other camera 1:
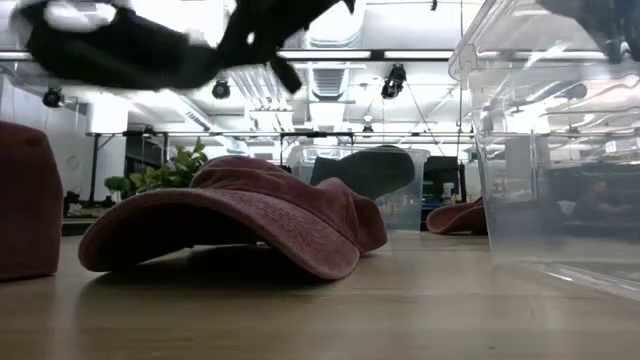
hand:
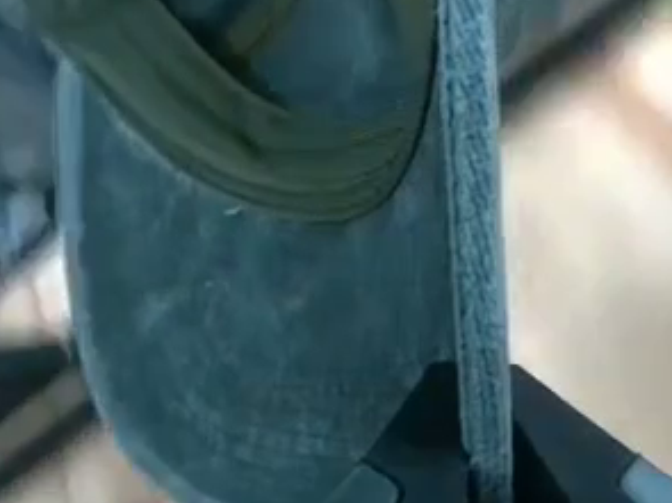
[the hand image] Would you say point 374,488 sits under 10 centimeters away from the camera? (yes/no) Yes
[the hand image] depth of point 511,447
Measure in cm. 8.0
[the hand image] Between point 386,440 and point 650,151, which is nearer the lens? point 386,440
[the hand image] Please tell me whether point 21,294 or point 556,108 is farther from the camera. point 21,294
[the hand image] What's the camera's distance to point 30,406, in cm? 51.9
